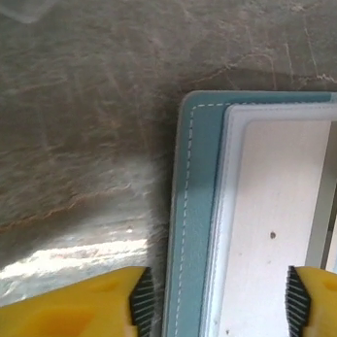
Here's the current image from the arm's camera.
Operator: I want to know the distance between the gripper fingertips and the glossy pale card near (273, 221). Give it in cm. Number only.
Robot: 3.9
